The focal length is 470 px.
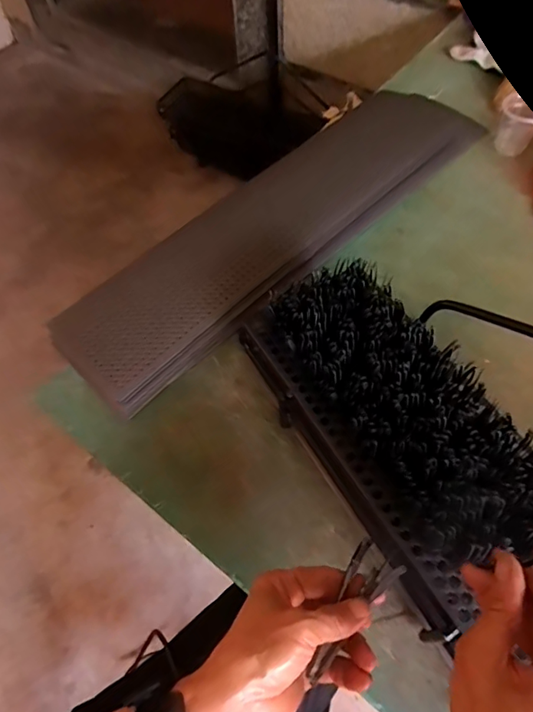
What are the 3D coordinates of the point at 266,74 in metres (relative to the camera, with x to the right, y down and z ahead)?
(-0.001, -0.848, 1.409)

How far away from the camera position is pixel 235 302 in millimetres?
526

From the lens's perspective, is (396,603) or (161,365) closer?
(396,603)

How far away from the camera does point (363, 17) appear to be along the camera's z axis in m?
1.12

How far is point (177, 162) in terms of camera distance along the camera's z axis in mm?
1588

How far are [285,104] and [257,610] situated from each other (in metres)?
1.49

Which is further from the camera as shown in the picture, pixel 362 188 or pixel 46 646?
pixel 46 646

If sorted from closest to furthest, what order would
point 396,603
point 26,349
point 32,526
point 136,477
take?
point 396,603 → point 136,477 → point 32,526 → point 26,349

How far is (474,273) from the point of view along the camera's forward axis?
590 mm

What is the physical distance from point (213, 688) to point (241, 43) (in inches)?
62.80

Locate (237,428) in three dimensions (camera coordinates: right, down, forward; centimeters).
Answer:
(-3.0, 7.4, 48.0)

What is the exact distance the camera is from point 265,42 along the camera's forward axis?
1398 millimetres

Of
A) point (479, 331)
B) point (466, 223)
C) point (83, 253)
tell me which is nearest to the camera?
point (479, 331)

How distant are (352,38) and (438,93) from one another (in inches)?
21.23

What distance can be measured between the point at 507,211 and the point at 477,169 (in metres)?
0.09

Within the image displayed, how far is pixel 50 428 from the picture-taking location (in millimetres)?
1075

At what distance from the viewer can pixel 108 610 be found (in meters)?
0.91

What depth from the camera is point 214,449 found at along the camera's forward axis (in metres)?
0.47

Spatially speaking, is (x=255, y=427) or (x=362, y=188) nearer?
(x=255, y=427)

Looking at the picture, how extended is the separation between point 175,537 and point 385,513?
2.401 feet

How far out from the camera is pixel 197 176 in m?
1.64

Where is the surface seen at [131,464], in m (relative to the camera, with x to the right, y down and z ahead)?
(-0.132, 0.106, 0.458)

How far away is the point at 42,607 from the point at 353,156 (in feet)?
3.20
